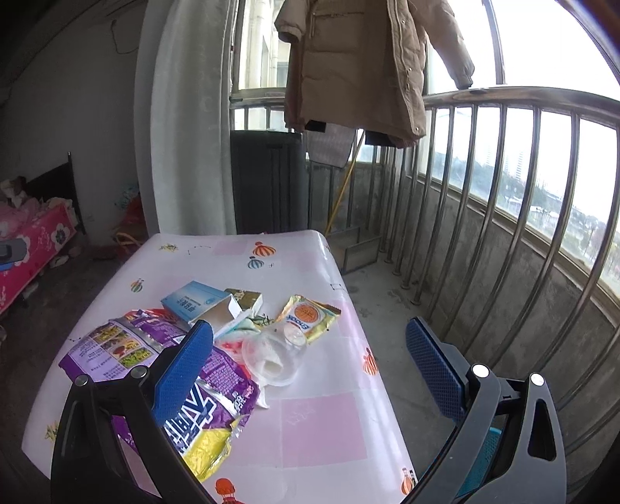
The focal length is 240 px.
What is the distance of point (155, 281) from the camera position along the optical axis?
0.48 meters

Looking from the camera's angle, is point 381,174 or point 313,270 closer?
point 313,270

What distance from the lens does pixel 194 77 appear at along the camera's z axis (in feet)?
2.27

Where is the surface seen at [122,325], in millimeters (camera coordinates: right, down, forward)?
(-199, 76, 190)

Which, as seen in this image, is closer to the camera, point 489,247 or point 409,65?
point 409,65

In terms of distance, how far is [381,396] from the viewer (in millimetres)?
270

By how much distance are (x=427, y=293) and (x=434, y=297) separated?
126 millimetres

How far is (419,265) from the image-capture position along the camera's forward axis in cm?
119.1

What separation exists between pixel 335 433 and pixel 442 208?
3.250ft

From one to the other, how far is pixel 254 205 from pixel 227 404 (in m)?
1.02

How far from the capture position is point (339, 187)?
1.67m

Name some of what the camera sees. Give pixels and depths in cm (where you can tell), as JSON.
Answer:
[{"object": "yellow sachet", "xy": [310, 316], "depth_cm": 40.1}, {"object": "blue carton", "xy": [201, 304], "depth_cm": 27.7}, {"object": "metal balcony railing", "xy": [519, 223]}, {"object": "purple bag", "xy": [155, 349]}, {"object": "clear plastic cup", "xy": [271, 356]}, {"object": "dark cabinet", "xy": [267, 182], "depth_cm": 105.9}]

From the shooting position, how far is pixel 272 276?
52.2 cm

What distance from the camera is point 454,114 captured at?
71.9 centimetres

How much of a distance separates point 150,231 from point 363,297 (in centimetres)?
117.7

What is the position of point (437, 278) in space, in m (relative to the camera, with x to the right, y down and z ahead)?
(0.613, 0.113, 1.013)

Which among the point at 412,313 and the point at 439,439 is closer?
the point at 439,439

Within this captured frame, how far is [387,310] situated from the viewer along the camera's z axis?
3.683ft
